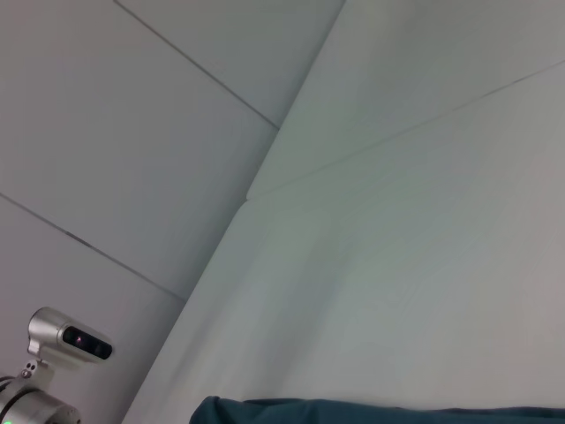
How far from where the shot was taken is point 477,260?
1.387 feet

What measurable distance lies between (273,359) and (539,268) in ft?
1.036

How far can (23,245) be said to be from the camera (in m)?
0.900

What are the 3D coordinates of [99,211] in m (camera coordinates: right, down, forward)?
(-0.339, -0.005, 0.972)

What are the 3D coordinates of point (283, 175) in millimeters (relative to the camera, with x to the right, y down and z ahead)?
(-6, -70, 949)

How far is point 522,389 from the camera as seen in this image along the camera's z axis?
1.068 feet

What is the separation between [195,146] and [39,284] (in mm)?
390

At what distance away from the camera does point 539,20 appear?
0.557 meters

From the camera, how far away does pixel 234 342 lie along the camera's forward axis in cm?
69.7

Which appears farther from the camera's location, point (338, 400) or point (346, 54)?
point (346, 54)

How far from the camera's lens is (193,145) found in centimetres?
108.7

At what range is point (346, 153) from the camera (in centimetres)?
77.2

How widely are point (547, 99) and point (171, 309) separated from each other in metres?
0.757

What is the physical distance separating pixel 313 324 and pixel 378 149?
0.254m

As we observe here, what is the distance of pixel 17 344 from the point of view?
34.43 inches

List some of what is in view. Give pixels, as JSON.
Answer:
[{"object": "blue shirt", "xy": [371, 413]}, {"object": "stand", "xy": [74, 340]}]

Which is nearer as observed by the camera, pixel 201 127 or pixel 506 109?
pixel 506 109

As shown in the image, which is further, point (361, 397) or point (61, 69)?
point (61, 69)
